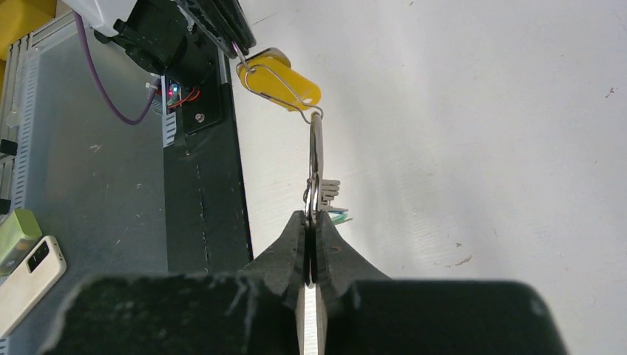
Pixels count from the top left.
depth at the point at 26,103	680 millimeters.
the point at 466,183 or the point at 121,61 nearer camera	The point at 466,183.
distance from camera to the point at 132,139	532 millimeters.
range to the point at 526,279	294 millimeters.
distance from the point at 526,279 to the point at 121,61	711 millimeters.
